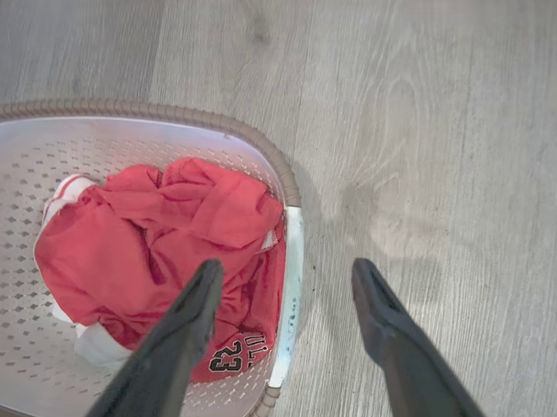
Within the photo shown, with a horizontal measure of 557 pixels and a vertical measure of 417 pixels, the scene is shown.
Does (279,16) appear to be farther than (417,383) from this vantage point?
Yes

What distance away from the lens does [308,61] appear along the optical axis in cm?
37.6

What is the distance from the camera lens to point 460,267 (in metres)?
0.341

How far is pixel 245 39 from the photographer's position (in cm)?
38.5

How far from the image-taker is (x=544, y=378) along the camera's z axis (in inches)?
12.71

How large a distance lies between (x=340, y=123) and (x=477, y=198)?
0.171m

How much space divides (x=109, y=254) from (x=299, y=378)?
9.35 inches

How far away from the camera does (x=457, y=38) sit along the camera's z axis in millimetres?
362

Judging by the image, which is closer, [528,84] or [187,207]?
[187,207]

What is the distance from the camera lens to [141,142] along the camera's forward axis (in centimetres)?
27.7

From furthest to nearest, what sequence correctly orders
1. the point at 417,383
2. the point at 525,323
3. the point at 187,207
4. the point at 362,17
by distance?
the point at 362,17 → the point at 525,323 → the point at 187,207 → the point at 417,383

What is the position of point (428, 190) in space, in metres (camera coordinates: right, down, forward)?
(0.165, -0.020, 0.351)

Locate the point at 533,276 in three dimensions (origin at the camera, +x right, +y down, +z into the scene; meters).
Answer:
(0.272, 0.073, 0.331)

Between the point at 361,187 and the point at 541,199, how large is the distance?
0.635 ft

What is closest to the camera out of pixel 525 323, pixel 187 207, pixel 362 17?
pixel 187 207

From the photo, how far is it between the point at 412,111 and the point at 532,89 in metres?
0.138

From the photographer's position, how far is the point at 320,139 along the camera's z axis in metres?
0.368

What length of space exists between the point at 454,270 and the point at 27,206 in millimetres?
441

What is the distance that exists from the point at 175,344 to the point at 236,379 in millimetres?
241

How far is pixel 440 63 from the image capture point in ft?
1.187

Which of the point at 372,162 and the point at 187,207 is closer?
the point at 187,207

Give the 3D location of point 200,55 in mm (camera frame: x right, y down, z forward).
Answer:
(-94, -185, 389)

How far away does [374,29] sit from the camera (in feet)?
1.219
